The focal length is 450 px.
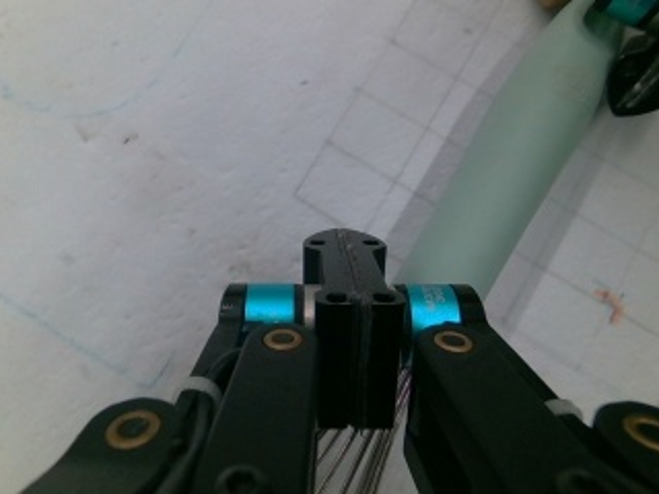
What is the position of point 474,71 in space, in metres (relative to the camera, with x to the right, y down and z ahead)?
(0.045, -0.055, 0.142)

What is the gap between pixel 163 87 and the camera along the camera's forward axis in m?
0.137

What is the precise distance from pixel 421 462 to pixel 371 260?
0.122 ft

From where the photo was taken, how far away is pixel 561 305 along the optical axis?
13.4cm

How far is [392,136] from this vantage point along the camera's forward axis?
13.8 cm

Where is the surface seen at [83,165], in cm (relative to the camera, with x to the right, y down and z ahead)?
(-7.6, -2.5, 13.2)

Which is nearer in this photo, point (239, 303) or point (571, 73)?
point (239, 303)

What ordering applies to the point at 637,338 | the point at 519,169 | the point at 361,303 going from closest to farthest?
the point at 361,303 < the point at 519,169 < the point at 637,338

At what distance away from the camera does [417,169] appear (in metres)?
0.137

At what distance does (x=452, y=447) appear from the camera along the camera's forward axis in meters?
0.063

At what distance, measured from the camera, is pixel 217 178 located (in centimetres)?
13.4

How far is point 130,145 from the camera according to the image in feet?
0.439

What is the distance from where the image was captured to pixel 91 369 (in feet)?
0.409

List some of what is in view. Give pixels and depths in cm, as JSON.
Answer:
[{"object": "handle", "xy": [519, 163], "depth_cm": 10.8}]

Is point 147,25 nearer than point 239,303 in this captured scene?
No

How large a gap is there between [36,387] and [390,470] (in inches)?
4.00

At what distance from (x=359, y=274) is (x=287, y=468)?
4.3 cm

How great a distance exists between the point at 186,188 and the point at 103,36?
0.058m
